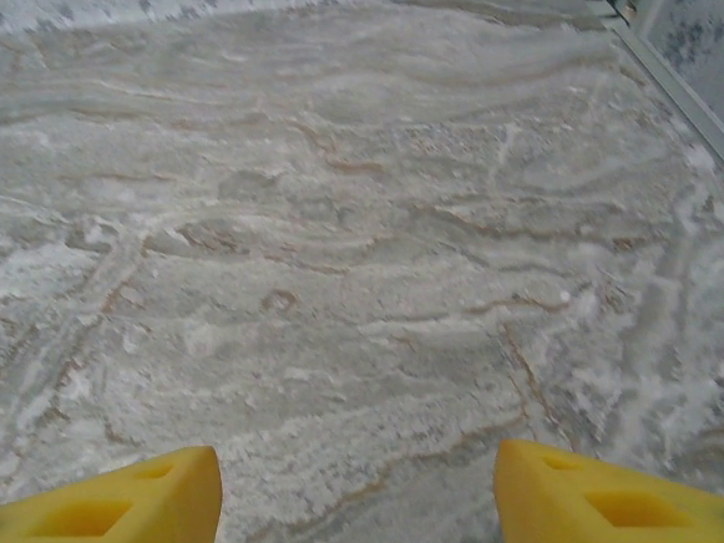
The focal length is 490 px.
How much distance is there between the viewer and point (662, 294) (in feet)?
0.692

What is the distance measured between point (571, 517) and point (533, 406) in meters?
0.125

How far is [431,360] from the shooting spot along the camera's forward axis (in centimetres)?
19.4

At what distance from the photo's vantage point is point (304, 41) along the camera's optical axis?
0.341 m

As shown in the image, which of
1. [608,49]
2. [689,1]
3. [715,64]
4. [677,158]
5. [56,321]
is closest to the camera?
[56,321]

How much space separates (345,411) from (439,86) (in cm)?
21.5

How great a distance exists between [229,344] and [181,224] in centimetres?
7.6

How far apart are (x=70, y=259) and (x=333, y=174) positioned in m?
0.136

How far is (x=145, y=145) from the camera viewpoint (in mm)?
278

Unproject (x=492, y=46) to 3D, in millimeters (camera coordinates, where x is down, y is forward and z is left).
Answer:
(-152, 332, -88)

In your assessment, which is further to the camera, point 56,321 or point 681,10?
point 681,10

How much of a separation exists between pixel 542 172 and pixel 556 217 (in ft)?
0.106

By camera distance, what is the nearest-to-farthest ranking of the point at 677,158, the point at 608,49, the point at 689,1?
the point at 677,158 → the point at 608,49 → the point at 689,1

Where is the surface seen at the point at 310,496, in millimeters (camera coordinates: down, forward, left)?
(77, 164, 18)

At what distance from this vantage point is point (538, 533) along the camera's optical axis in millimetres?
74

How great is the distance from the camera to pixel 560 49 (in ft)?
1.076

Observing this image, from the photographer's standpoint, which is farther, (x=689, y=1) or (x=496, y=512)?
(x=689, y=1)

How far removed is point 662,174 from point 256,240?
0.691 ft

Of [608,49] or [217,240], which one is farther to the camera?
[608,49]

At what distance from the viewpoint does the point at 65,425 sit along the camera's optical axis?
0.180 meters

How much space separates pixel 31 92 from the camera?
1.026 ft

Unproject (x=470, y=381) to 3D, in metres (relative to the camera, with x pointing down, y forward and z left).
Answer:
(0.043, 0.189, -0.042)

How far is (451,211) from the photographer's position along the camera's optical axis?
243 mm
